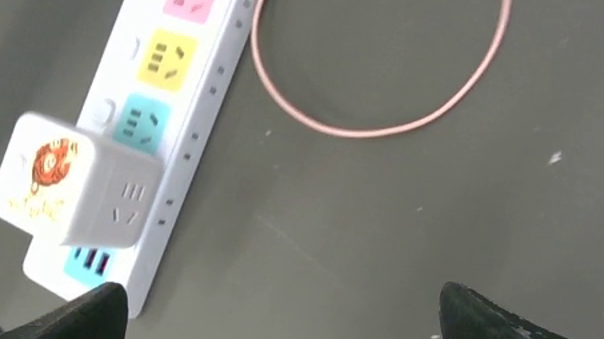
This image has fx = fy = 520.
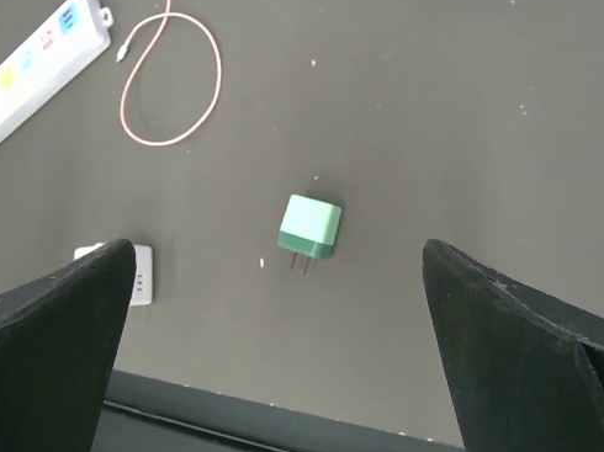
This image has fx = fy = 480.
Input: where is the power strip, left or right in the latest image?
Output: left
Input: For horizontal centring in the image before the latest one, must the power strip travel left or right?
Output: right
